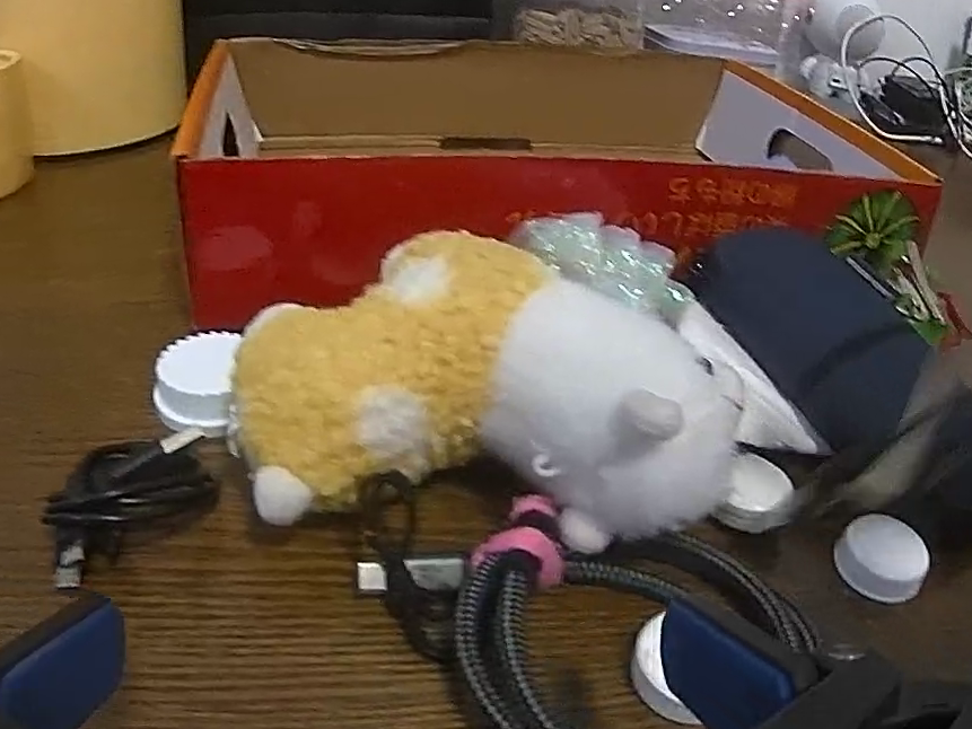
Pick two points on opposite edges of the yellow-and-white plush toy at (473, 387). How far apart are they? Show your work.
Real size ≈ 13.2 cm
Edge pixels: (231, 367), (740, 410)
Size in pixels = sqrt((740 - 231)^2 + (410 - 367)^2) = 511 px
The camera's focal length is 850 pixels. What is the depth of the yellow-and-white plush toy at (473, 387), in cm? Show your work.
Distance = focal length * real size / size in pixels = 850 * 13.2 / 511 = 22.0 cm
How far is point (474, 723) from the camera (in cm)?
18.2
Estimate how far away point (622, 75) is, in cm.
49.4
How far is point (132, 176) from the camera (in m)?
0.46
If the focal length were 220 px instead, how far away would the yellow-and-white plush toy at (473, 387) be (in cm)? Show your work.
Distance = focal length * real size / size in pixels = 220 * 13.2 / 511 = 5.7 cm
